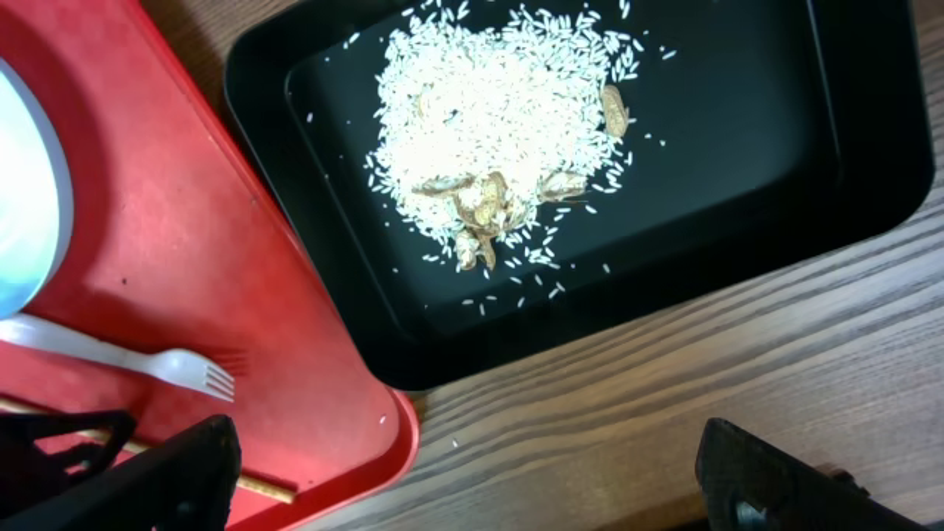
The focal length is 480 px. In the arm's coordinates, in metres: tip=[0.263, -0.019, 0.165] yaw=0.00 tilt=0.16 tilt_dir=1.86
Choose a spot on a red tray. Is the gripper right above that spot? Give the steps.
Red tray: at (185, 275)
Where the gripper would land: (483, 244)
Error right in the picture ≈ -0.175 m
Error up in the picture ≈ -0.024 m
Picture right, in the arm's axes = (cos(yaw), sin(yaw)) = (cos(0.00), sin(0.00)) = (1.000, 0.000)
Picture up, in the arm's axes = (-sin(yaw), cos(yaw)) = (0.000, 1.000)
Move = error right × picture right + error up × picture up = -0.175 × (1.000, 0.000) + (-0.024) × (0.000, 1.000) = (-0.175, -0.024) m
New position = tip + move = (0.263, -0.019) + (-0.175, -0.024) = (0.088, -0.043) m
Length of the move = √((-0.175)² + (-0.024)²) = 0.177 m
Lined up (within 0.02 m)? 0.177 ≥ 0.02, so no
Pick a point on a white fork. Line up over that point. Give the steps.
White fork: at (179, 366)
Where the gripper would land: (483, 244)
Error right in the picture ≈ -0.186 m
Error up in the picture ≈ -0.082 m
Picture right, in the arm's axes = (cos(yaw), sin(yaw)) = (cos(0.00), sin(0.00)) = (1.000, 0.000)
Picture up, in the arm's axes = (-sin(yaw), cos(yaw)) = (0.000, 1.000)
Move = error right × picture right + error up × picture up = -0.186 × (1.000, 0.000) + (-0.082) × (0.000, 1.000) = (-0.186, -0.082) m
New position = tip + move = (0.263, -0.019) + (-0.186, -0.082) = (0.077, -0.101) m
Length of the move = √((-0.186)² + (-0.082)²) = 0.203 m
Lined up already (within 0.02 m)? 0.203 ≥ 0.02, so no
